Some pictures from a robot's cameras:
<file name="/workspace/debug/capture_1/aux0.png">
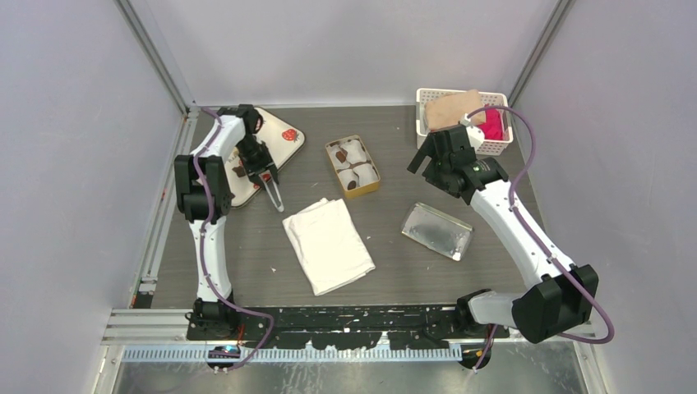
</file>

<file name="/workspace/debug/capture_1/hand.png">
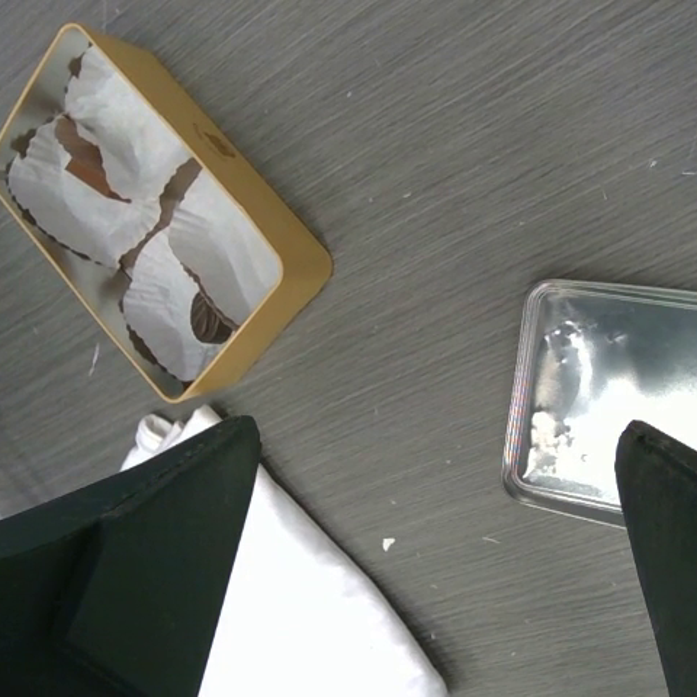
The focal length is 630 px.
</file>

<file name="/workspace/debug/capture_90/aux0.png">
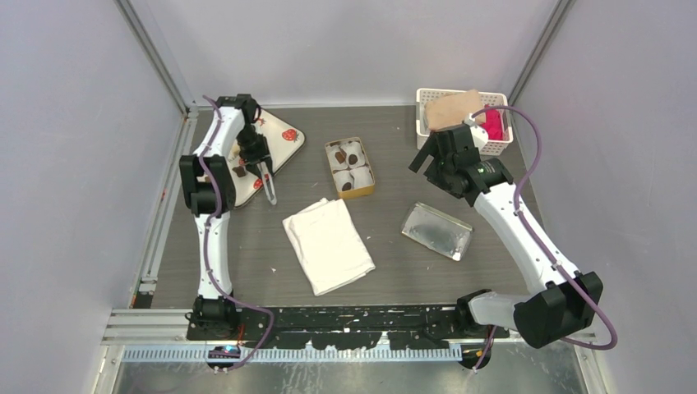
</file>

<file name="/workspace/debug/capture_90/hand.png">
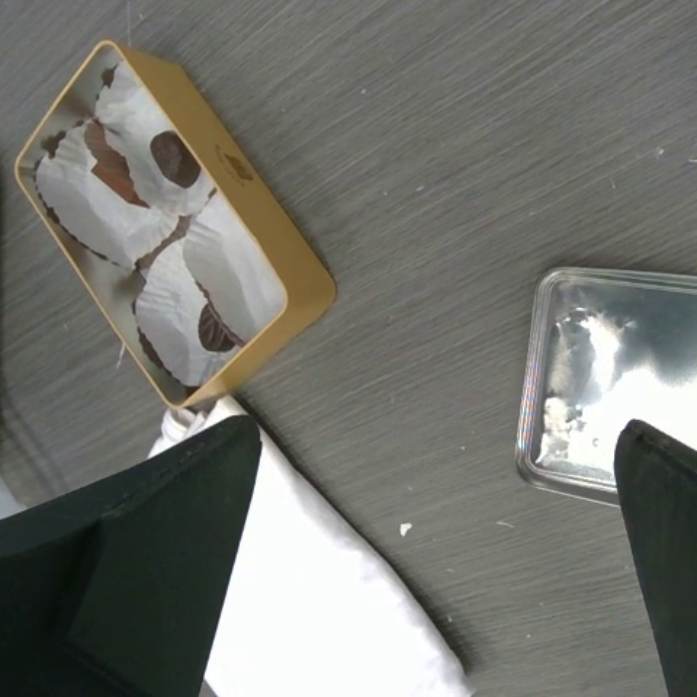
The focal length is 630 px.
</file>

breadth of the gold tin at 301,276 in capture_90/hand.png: 13 cm
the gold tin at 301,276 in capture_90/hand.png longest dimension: 20 cm
